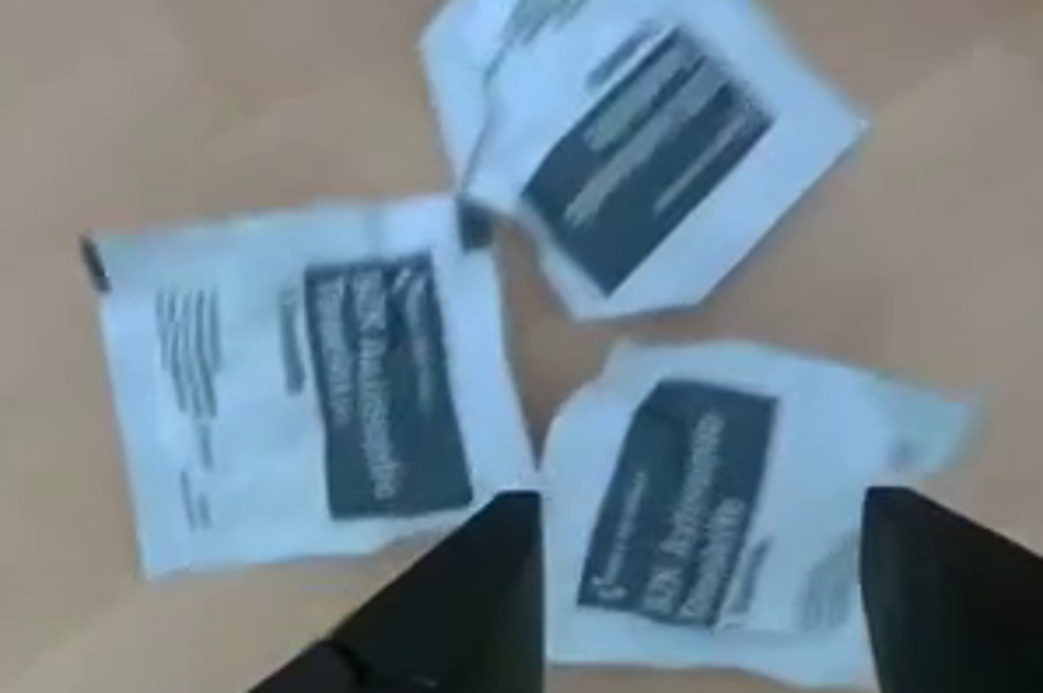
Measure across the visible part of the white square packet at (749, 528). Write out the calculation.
Physical span ~ 4.5 cm
Endpoints: (737, 665), (766, 347)
Apparent span = sqrt((766 - 737)**2 + (665 - 347)**2) = 319 px
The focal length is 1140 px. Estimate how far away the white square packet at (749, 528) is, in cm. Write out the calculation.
Distance = focal length * physical span / apparent span = 1140 * 4.5 / 319 = 16.1 cm
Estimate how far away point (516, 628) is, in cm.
8.4
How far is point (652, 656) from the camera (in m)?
0.16
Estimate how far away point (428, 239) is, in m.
0.16
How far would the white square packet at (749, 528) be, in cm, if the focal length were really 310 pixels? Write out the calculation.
Distance = focal length * physical span / apparent span = 310 * 4.5 / 319 = 4.4 cm
